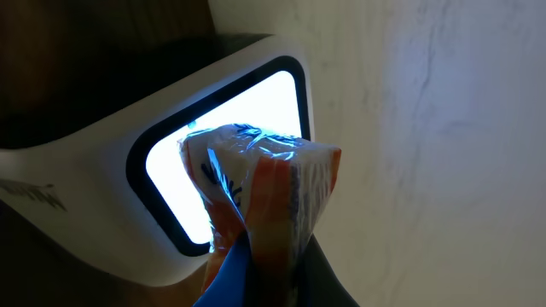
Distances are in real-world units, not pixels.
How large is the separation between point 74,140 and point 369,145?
0.564 feet

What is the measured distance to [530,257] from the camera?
7.62 inches

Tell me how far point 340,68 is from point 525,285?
0.221 metres

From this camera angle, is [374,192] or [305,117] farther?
[374,192]

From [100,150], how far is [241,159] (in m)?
0.046

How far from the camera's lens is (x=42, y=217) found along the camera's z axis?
0.114 m

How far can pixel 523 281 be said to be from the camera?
21.0cm

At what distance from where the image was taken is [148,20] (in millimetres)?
149

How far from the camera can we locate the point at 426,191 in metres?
0.199

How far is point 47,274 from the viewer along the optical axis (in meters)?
0.135

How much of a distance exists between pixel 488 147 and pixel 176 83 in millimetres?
174

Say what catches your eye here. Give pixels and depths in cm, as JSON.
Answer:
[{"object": "white scanner", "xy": [85, 223], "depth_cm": 10.1}, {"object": "crinkly orange-and-white plastic packet", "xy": [277, 184], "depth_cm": 6.8}]

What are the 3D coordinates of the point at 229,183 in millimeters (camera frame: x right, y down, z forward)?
(-12, 9, 78)

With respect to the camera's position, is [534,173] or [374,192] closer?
[534,173]

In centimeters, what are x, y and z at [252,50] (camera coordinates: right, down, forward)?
(-0.7, -3.8, 10.5)

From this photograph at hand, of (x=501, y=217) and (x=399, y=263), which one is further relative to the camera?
(x=399, y=263)

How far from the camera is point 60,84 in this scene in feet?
0.397

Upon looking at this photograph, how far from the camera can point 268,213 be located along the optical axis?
71mm
